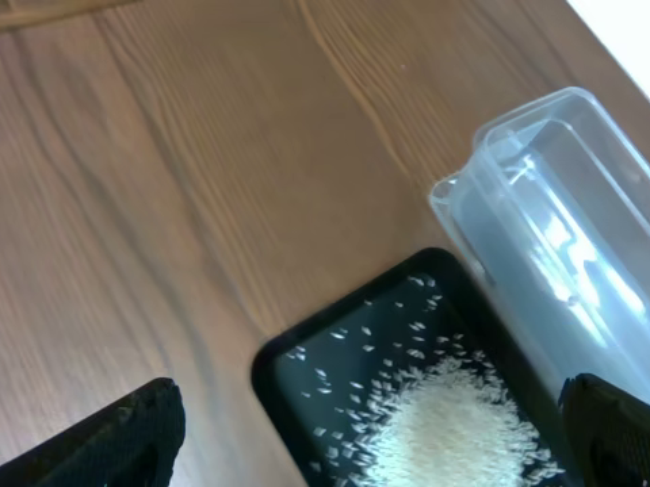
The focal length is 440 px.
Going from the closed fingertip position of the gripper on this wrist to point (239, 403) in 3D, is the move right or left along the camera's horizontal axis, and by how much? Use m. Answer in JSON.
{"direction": "left", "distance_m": 0.071}

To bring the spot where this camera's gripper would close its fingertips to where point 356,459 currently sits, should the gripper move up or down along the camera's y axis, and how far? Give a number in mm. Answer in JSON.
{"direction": "down", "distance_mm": 127}

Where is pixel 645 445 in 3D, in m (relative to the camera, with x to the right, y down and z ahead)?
(0.048, 0.031, 0.061)

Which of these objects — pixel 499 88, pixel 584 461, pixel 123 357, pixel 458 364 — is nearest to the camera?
pixel 584 461

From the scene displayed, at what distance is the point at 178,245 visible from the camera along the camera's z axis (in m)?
0.37

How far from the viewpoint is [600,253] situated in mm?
407

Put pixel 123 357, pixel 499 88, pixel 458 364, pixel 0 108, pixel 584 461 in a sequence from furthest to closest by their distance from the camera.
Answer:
pixel 499 88, pixel 0 108, pixel 458 364, pixel 123 357, pixel 584 461

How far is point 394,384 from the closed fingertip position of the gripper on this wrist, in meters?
0.27

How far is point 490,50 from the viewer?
0.49 metres

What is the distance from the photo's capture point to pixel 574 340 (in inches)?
12.60

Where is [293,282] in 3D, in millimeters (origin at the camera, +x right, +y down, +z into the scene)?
(-25, 32, 368)

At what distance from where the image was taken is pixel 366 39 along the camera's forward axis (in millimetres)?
473

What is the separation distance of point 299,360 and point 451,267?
0.15m

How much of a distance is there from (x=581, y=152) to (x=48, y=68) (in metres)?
0.48

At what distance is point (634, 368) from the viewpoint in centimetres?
37.5

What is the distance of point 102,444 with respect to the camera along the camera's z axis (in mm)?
74

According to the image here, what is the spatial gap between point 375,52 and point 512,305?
298 mm

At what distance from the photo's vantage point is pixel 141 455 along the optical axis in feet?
0.28

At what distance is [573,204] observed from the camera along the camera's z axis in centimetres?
41.5

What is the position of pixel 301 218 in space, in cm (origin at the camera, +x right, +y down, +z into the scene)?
(-1.9, -2.2, 38.9)

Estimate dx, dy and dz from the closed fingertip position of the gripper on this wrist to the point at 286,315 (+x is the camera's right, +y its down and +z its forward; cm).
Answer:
(-3.9, 2.4, 26.3)

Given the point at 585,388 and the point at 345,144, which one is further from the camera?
the point at 345,144

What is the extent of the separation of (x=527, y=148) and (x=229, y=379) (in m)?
0.35

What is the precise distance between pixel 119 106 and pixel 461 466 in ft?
1.37

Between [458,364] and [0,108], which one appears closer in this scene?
[458,364]

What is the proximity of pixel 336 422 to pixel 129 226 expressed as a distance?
0.23 meters
